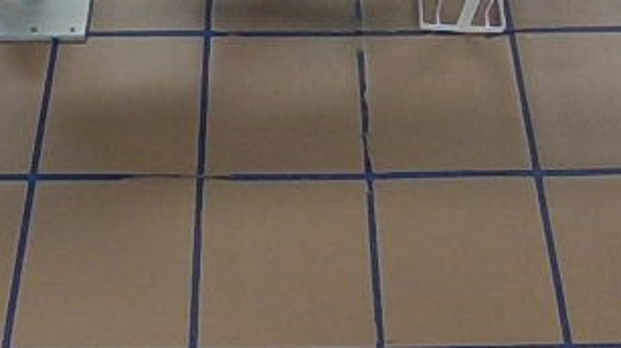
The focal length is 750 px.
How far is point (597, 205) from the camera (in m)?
1.033
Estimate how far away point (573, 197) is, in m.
1.040
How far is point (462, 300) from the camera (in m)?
0.976
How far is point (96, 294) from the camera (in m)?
0.982
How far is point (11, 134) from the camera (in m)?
1.097
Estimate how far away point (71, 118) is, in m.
1.114
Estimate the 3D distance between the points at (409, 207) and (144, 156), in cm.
38.4
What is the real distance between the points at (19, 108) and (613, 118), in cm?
88.2
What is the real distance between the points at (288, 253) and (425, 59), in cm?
37.0
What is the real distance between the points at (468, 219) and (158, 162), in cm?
44.2
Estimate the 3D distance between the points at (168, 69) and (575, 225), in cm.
62.7
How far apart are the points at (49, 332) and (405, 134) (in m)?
0.555
